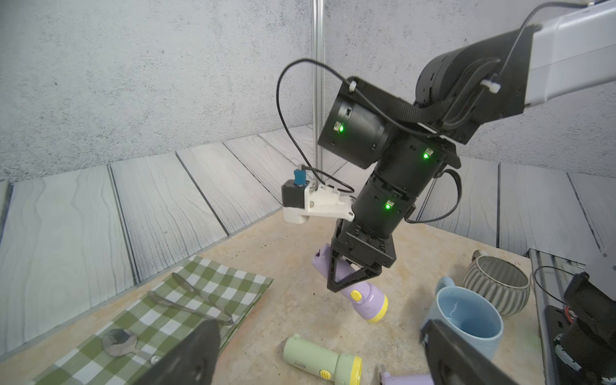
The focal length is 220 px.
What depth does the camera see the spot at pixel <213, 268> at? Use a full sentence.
By my estimate, the spot at pixel <213, 268> is 481 mm from the camera.
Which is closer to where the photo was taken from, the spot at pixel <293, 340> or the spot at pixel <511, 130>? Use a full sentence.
Of the spot at pixel <511, 130> and the spot at pixel <293, 340>, the one nearer the lens is the spot at pixel <293, 340>.
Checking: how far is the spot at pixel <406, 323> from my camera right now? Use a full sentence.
The spot at pixel <406, 323> sits 402 mm from the camera.
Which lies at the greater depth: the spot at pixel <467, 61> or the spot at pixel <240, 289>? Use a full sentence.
Of the spot at pixel <467, 61> and the spot at pixel <240, 289>, the one with the larger depth is the spot at pixel <240, 289>.
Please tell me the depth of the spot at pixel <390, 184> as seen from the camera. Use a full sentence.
The camera's distance to the spot at pixel <390, 184> comes out to 214 mm.
